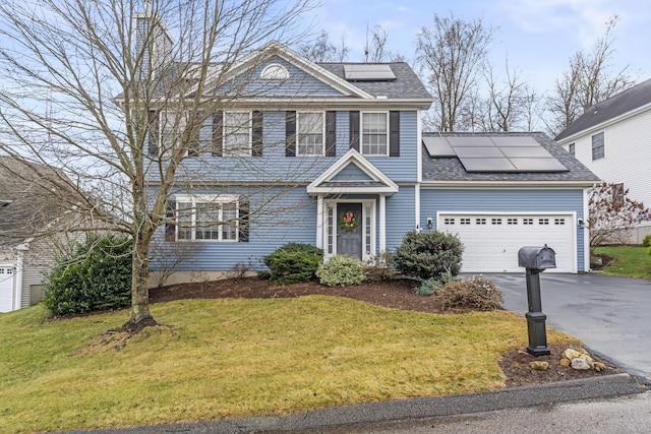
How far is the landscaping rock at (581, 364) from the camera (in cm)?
393.6
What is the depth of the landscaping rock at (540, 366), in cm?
394.3
